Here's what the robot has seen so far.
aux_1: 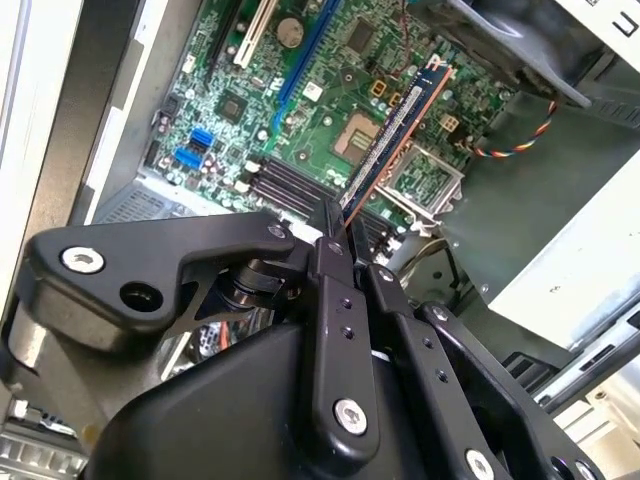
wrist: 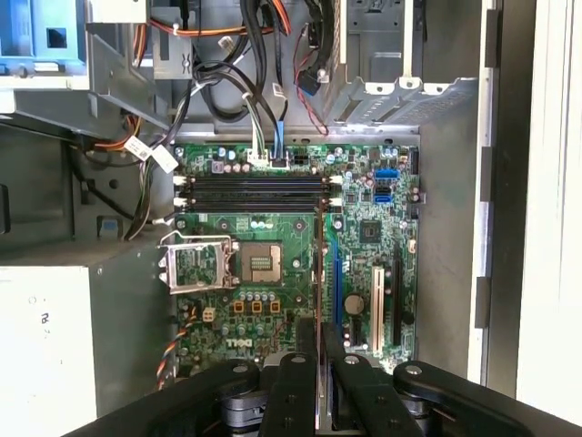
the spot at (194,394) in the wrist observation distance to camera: 9.4 centimeters
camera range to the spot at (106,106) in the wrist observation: 31.3 centimeters
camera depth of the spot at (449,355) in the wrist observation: 29.8 centimeters
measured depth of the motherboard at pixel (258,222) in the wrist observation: 35.8 centimeters
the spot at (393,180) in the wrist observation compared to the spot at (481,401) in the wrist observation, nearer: the spot at (481,401) in the wrist observation
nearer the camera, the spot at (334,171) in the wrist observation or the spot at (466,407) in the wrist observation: the spot at (466,407) in the wrist observation
